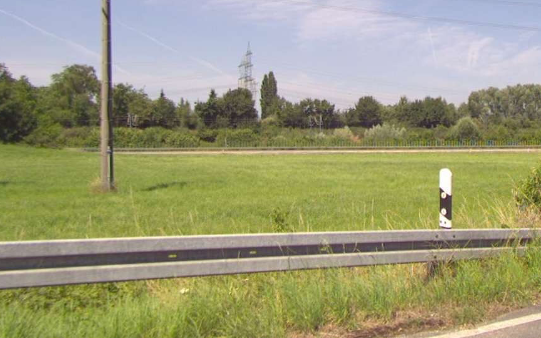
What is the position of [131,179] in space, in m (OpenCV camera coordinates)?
(-9.33, 0.63, 44.47)

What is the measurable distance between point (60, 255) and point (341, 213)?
32.4 feet

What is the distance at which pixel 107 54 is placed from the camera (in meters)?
34.2

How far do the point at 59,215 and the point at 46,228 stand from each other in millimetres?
2716

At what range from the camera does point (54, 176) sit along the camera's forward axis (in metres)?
47.5

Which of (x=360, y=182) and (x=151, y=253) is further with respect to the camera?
(x=360, y=182)

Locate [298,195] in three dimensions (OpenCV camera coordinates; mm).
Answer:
(1361, 1187, 29104)

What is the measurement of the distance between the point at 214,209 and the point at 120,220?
4.23m

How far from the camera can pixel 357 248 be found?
16.7 metres

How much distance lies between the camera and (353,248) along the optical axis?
16720 millimetres

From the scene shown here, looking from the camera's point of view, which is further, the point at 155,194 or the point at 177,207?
the point at 155,194

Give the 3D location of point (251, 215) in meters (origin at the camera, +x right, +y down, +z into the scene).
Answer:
(-0.59, 1.54, 22.10)

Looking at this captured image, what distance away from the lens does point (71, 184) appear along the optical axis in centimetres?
4130

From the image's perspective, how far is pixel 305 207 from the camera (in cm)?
2466

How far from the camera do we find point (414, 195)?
2849 centimetres

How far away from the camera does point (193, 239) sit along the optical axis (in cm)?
1777

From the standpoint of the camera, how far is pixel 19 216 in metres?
24.0

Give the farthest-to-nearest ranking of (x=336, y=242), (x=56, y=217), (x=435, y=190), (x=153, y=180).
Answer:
(x=153, y=180) > (x=435, y=190) > (x=56, y=217) > (x=336, y=242)

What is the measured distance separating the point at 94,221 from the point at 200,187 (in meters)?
17.0

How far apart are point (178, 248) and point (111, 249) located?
170 centimetres

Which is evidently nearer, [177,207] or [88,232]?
[88,232]

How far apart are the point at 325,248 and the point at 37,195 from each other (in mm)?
23723

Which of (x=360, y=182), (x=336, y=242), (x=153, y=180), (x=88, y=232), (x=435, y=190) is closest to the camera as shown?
(x=336, y=242)
